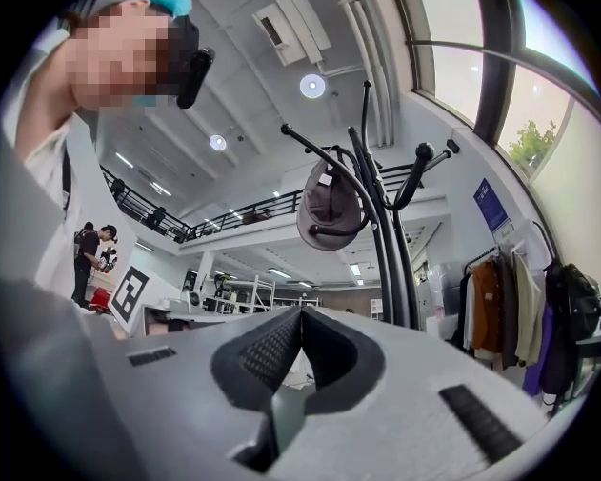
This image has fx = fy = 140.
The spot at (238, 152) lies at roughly 460 cm from the camera.
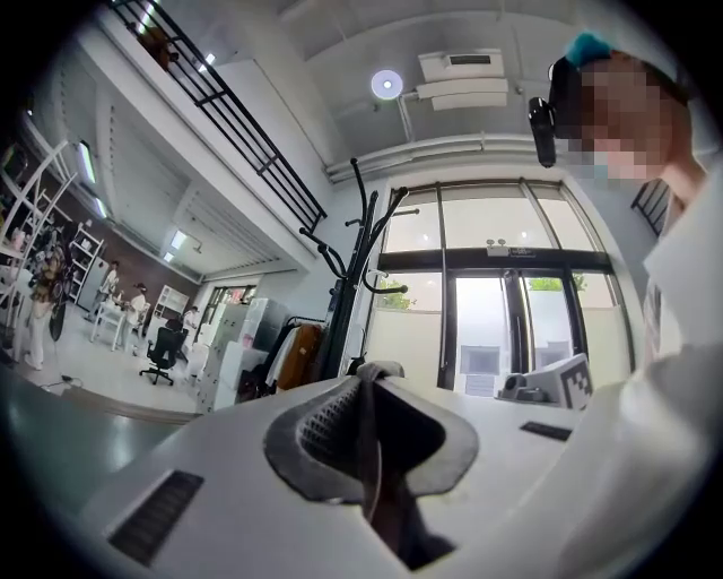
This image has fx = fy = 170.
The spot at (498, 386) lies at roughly 131 cm from the camera.
